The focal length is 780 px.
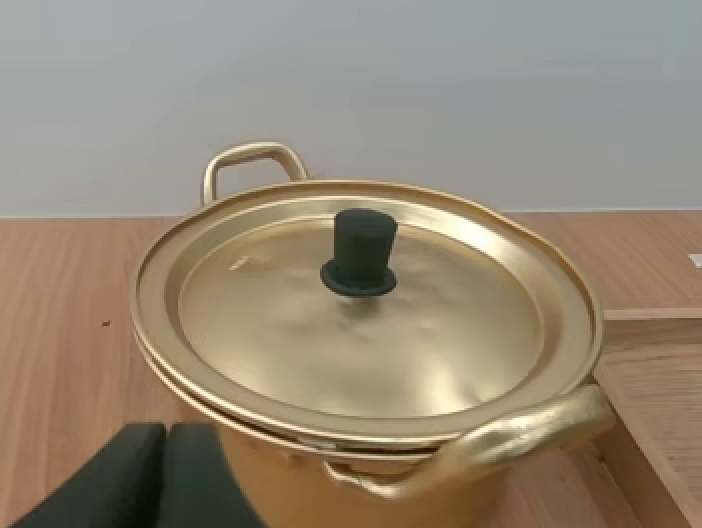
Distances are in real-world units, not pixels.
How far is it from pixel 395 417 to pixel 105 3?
0.967ft

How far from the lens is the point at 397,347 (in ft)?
0.851

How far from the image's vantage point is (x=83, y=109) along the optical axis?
1.443 ft

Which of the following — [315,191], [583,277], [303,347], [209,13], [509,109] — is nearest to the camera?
[303,347]

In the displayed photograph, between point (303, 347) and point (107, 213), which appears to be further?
point (107, 213)

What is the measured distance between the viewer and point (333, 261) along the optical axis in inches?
11.37

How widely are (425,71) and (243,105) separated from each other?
4.26 inches

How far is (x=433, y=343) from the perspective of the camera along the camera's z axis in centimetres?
26.3

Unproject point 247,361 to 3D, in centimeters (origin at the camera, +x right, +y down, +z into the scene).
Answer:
(-3.5, 3.2, 25.5)

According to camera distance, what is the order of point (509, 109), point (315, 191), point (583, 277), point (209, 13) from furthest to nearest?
point (509, 109) > point (209, 13) > point (315, 191) > point (583, 277)

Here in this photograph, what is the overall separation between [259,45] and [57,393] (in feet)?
0.735

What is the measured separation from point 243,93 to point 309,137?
4.9cm

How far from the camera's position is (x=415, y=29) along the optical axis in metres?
0.449

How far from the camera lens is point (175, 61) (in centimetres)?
43.4

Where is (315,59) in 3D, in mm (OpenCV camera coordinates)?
(-22, -118, 448)

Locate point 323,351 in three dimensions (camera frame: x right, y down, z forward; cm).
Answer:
(-1.0, 2.9, 25.7)

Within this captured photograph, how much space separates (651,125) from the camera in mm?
507

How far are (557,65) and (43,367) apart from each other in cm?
33.6

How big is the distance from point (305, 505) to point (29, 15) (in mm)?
310

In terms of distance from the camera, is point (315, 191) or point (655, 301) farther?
point (655, 301)

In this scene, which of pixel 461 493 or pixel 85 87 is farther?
pixel 85 87

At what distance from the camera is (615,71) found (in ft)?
1.587

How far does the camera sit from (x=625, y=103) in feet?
1.629
